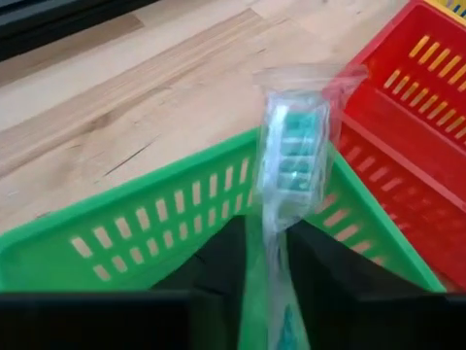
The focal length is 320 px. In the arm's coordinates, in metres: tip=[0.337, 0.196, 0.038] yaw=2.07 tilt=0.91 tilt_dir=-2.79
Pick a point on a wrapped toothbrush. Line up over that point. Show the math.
Wrapped toothbrush: pixel (290, 155)
Where the gripper would land: (268, 232)
Error right in the image: about 0.003 m
Error up in the image: about 0.018 m
Image right, in the arm's axes = (cos(yaw), sin(yaw)) = (cos(2.07), sin(2.07)) = (-0.479, 0.878)
Image up, in the arm's axes = (-sin(yaw), cos(yaw)) = (-0.878, -0.479)
Move = error right * image right + error up * image up = 0.003 * (-0.479, 0.878) + 0.018 * (-0.878, -0.479) = (-0.017, -0.006) m
Goal = tip + move = (0.337, 0.196) + (-0.017, -0.006) = (0.320, 0.190) m
Length of the move = sqrt((-0.017)^2 + (-0.006)^2) = 0.018 m
Lined up already (within 0.02 m)? 0.018 < 0.02, so yes
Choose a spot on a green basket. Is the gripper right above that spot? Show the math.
Green basket: pixel (169, 233)
Where the gripper would land: (268, 232)
Error right in the image: about -0.034 m
Error up in the image: about 0.006 m
Image right, in the arm's axes = (cos(yaw), sin(yaw)) = (cos(2.07), sin(2.07)) = (-0.479, 0.878)
Image up, in the arm's axes = (-sin(yaw), cos(yaw)) = (-0.878, -0.479)
Move = error right * image right + error up * image up = -0.034 * (-0.479, 0.878) + 0.006 * (-0.878, -0.479) = (0.011, -0.033) m
Goal = tip + move = (0.337, 0.196) + (0.011, -0.033) = (0.348, 0.163) m
Length of the move = sqrt(0.011^2 + (-0.033)^2) = 0.035 m
Lined up (within 0.02 m)? 0.035 >= 0.02, so no
